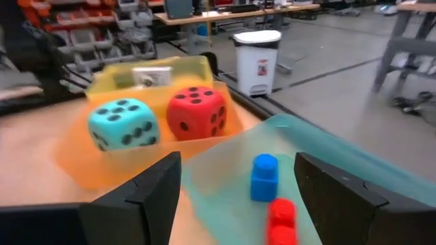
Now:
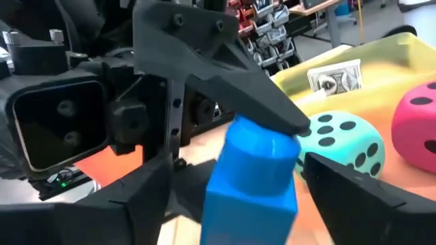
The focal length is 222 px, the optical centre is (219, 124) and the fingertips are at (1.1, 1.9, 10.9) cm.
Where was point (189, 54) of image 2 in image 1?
out of view
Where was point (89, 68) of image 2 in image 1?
out of view
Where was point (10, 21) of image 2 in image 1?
out of view
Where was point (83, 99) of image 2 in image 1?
out of view
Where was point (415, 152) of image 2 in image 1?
[177, 130]
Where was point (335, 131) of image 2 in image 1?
[124, 111]
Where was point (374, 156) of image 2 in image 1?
[149, 131]
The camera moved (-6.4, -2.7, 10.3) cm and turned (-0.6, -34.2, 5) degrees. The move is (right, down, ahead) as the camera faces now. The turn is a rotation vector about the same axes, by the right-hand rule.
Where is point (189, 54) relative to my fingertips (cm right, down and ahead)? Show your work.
Same point in image 1: out of view, so can't triangulate
Depth ~ 9.2 cm
Right of the camera = (x - centre x) * depth / focal length = (189 - 219) * 9.2 / 222 = -1.2 cm
Down from the camera = (y - centre y) * depth / focal length = (54 - 124) * 9.2 / 222 = -2.9 cm
Offset = (right, down, depth) - fingertips = (-1.2, -2.9, 9.2) - (1.1, 1.9, 10.9) = (-2.3, -4.8, -1.7) cm
Between the fingers? no
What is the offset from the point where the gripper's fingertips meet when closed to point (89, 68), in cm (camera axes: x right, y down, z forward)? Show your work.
Same point in image 1: out of view, so can't triangulate
Depth ~ 11.5 cm
Right of the camera = (x - centre x) * depth / focal length = (89 - 219) * 11.5 / 222 = -6.7 cm
Down from the camera = (y - centre y) * depth / focal length = (68 - 124) * 11.5 / 222 = -2.9 cm
Offset = (right, down, depth) - fingertips = (-6.7, -2.9, 11.5) - (1.1, 1.9, 10.9) = (-7.8, -4.8, 0.6) cm
Between the fingers? no
